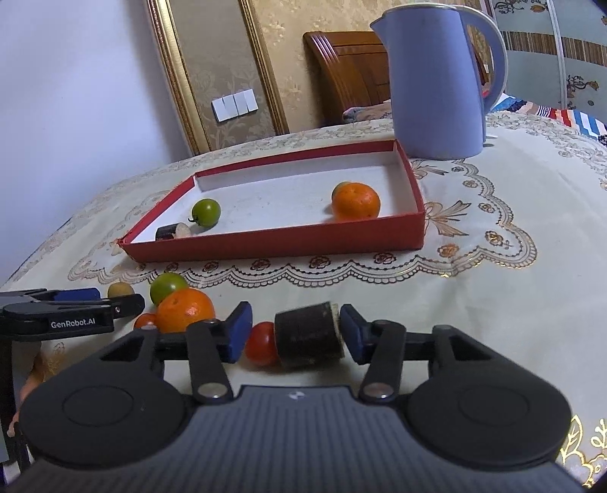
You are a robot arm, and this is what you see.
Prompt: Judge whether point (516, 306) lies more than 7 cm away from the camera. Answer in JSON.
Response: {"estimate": true}

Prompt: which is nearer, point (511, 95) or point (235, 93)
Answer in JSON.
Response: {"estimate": "point (235, 93)"}

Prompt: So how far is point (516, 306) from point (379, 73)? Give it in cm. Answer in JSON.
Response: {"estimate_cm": 142.8}

